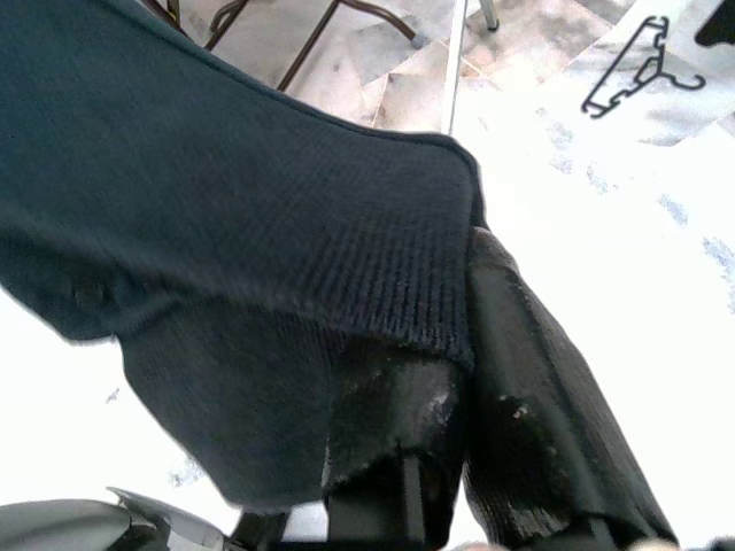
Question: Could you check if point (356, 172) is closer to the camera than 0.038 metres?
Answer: no

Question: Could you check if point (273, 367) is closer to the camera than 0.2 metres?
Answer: yes

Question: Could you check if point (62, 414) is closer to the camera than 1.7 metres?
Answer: yes

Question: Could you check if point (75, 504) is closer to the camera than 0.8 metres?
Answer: yes

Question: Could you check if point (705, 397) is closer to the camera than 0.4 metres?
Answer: no

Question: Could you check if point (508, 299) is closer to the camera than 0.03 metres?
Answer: no

